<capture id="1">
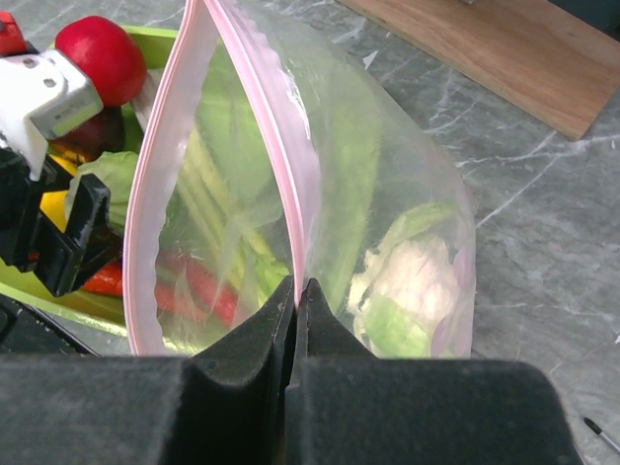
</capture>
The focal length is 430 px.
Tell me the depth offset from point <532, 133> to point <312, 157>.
Estimated -30.2 cm.
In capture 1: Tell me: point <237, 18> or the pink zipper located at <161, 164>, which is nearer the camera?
The nearer one is point <237, 18>.
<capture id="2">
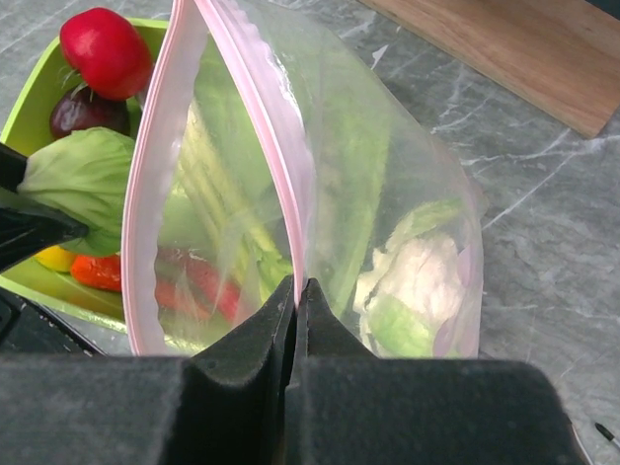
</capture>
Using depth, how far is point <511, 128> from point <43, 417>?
Just about 46.2 cm.
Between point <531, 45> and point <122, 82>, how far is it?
Approximately 39.8 cm.
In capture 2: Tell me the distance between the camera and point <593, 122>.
About 40.0 cm.
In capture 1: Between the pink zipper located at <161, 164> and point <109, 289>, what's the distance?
That's roughly 29.7 cm.
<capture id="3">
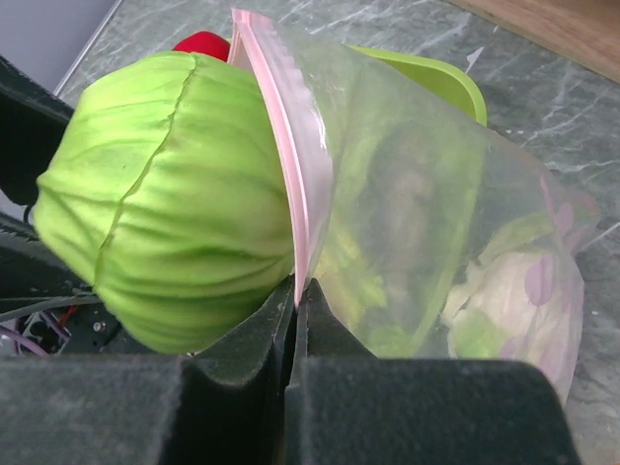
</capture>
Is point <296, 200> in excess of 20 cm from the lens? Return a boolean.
False
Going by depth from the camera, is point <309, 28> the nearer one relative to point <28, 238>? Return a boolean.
False
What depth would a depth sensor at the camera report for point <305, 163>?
It's roughly 11.8 cm from the lens.
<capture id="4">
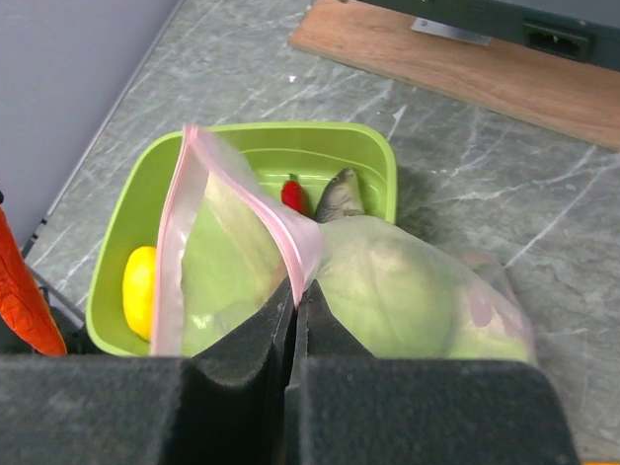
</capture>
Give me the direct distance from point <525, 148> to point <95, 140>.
It comes to 68.8 cm.
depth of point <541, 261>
39.3 cm or so.
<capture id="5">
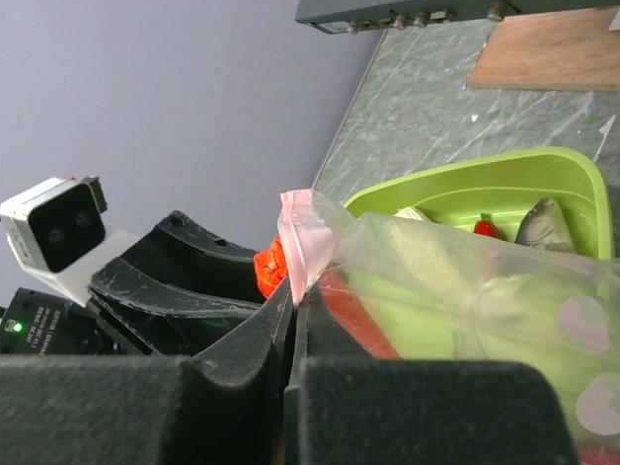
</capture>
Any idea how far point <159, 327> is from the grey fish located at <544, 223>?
It comes to 34.8 cm.
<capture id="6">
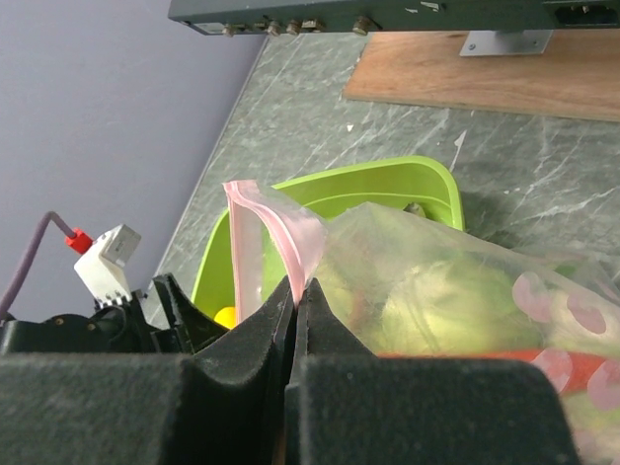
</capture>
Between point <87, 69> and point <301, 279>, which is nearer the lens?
It's point <301, 279>.
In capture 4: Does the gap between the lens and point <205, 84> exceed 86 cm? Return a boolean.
False
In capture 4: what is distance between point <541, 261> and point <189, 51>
62.9 cm
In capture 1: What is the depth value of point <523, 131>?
42.8 cm, roughly.
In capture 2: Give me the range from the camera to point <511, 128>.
It's about 42.0 cm away.
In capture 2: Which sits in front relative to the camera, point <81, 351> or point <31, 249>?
Point <31, 249> is nearer.
